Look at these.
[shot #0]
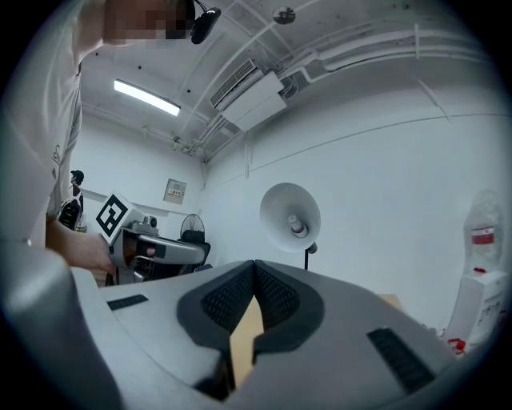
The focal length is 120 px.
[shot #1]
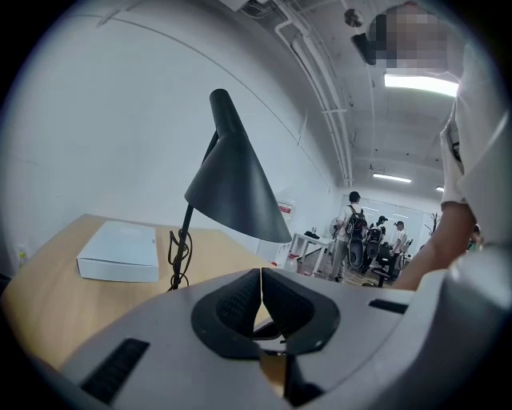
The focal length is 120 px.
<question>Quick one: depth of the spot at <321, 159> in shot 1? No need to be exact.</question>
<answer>about 2.4 m</answer>
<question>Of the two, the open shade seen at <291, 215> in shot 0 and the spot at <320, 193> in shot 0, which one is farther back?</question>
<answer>the spot at <320, 193> in shot 0</answer>
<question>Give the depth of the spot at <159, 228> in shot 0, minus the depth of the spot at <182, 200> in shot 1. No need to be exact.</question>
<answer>1.4 m</answer>
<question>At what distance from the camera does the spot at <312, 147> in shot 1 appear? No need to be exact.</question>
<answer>about 2.0 m</answer>
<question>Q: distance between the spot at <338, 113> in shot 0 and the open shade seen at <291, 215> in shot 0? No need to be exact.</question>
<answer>about 1.5 m</answer>
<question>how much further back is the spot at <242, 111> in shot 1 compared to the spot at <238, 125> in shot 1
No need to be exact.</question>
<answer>about 0.8 m</answer>
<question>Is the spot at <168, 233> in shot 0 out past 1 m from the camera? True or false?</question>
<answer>true</answer>
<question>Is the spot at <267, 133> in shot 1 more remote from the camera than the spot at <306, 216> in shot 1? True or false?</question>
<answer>false</answer>
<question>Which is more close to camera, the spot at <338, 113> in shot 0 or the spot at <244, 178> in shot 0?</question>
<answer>the spot at <338, 113> in shot 0</answer>
